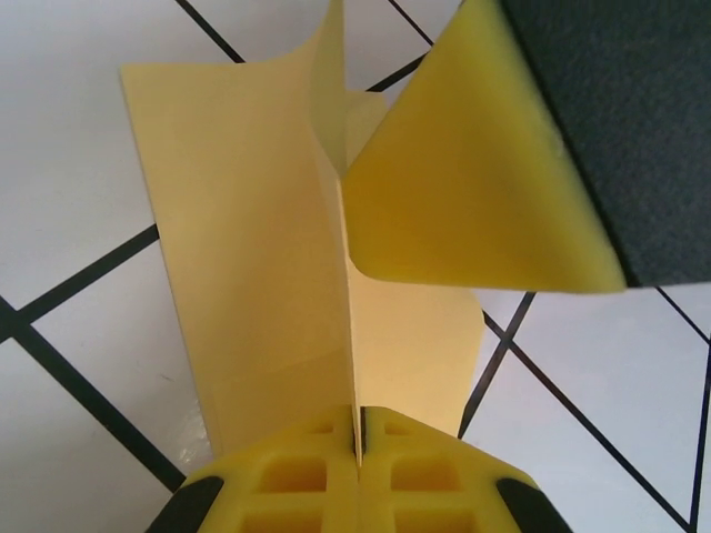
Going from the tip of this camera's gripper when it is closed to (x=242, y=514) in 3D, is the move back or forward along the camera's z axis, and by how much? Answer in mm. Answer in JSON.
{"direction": "back", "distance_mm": 36}

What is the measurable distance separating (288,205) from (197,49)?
0.202 feet

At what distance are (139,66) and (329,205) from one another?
7.0cm

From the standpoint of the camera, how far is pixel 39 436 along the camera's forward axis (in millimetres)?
86

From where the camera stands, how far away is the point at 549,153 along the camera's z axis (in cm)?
4.6

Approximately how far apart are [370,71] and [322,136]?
48 millimetres

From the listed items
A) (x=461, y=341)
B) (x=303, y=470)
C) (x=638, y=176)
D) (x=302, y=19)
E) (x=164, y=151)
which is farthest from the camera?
(x=302, y=19)

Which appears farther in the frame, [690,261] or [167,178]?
[167,178]

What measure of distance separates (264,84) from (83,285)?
0.088m

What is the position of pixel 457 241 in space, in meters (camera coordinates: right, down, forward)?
(0.014, -0.004, 0.058)

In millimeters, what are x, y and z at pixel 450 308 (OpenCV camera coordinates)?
(32, 13, 147)

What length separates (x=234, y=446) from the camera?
0.334 feet

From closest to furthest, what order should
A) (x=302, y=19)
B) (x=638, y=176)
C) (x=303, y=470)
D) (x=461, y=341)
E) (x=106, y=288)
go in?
(x=638, y=176)
(x=303, y=470)
(x=106, y=288)
(x=461, y=341)
(x=302, y=19)

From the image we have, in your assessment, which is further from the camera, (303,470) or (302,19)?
(302,19)

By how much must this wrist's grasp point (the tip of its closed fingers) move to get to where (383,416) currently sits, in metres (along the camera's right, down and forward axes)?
(0.004, -0.005, -0.009)

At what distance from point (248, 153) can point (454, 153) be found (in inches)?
3.78

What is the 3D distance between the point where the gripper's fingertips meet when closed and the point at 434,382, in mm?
46

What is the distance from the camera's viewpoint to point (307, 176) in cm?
14.2

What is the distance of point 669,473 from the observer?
0.166 m

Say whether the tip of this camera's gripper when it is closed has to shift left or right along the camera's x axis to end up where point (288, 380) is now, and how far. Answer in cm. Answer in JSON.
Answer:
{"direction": "left", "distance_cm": 1.8}

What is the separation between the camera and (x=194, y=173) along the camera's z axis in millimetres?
124

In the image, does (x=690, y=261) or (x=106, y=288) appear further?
(x=106, y=288)

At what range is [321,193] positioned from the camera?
0.141 meters

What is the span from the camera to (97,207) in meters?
0.109

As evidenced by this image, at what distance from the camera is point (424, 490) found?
74 millimetres

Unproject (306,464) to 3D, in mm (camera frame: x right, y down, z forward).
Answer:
(-8, 32, 72)

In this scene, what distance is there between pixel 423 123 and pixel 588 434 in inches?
5.80
